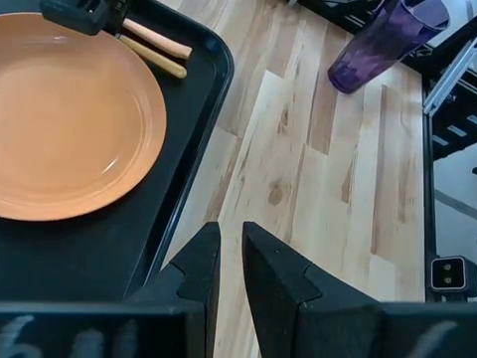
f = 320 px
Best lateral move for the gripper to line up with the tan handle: left.
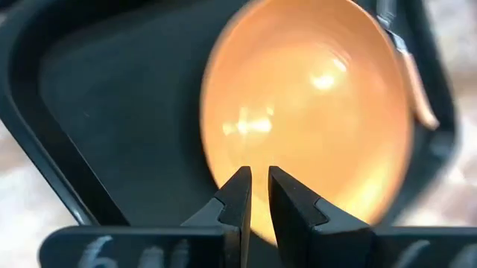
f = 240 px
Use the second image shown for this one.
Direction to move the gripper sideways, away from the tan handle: left.
